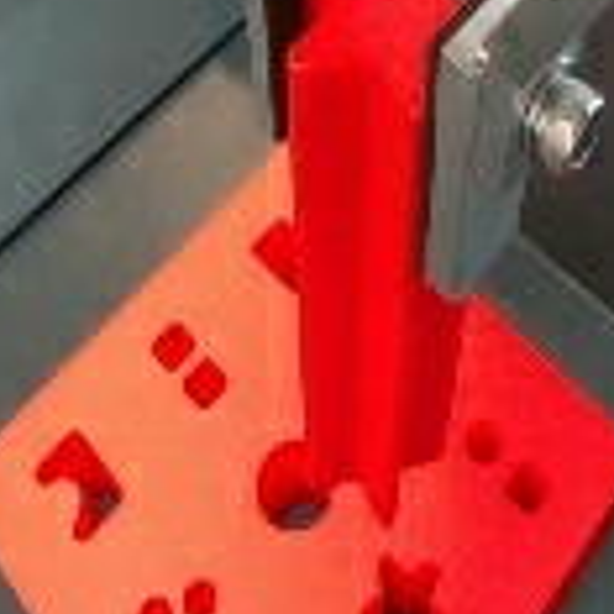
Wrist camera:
### Say the depth of the surface at (x=259, y=453). Give it in mm.
380 mm

### How long would a straight line from the surface at (x=123, y=196) to the surface at (x=65, y=270) be in mm?
51 mm

### depth of the surface at (x=291, y=406)
Give it in mm.
390 mm

### Depth of the surface at (x=65, y=270) from the viewer in mm?
501 mm

### What's the depth to the surface at (x=123, y=196) in mm?
522 mm

### depth from camera for the surface at (x=207, y=438)
Give it in mm.
386 mm

### I wonder if the surface at (x=411, y=70) is further away from the camera than the surface at (x=18, y=548). Reply YES or NO.
NO

